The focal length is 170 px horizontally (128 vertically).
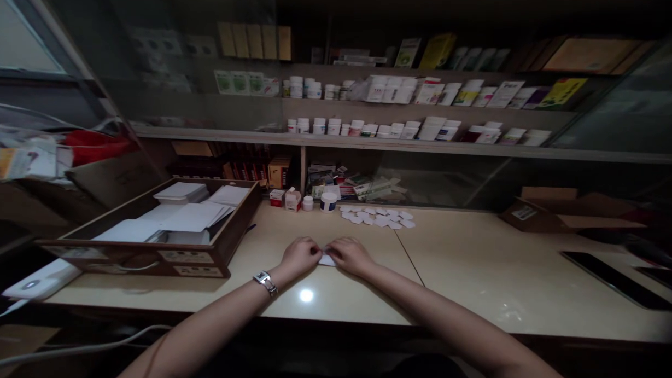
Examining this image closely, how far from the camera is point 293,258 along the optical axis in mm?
372

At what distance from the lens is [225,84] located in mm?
448

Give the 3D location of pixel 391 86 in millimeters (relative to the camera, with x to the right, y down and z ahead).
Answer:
(138, -345, 459)

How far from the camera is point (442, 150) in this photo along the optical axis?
52.8 centimetres

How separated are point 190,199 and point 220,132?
28.1cm

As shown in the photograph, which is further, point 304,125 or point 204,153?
point 204,153

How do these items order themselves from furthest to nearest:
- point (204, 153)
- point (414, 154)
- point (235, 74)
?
1. point (414, 154)
2. point (204, 153)
3. point (235, 74)

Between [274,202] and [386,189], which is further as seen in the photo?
[386,189]

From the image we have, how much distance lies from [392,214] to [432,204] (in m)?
0.200

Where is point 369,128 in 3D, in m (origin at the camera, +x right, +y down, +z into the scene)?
(0.094, -0.234, 0.518)

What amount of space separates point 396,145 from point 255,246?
537 millimetres

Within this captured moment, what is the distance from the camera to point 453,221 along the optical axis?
0.651 m

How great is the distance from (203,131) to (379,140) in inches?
19.59

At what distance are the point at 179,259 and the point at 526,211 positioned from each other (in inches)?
38.18

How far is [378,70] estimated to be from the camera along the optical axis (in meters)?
0.528

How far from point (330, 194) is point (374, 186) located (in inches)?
6.91

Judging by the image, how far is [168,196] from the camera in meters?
0.453

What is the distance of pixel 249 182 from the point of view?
56.6cm

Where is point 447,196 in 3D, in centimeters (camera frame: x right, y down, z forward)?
(45.6, 4.1, 79.6)

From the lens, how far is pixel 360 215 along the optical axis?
2.008 ft

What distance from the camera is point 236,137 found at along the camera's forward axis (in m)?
0.461

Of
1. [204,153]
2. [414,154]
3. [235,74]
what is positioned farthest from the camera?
[414,154]

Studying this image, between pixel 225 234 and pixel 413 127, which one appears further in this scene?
pixel 413 127
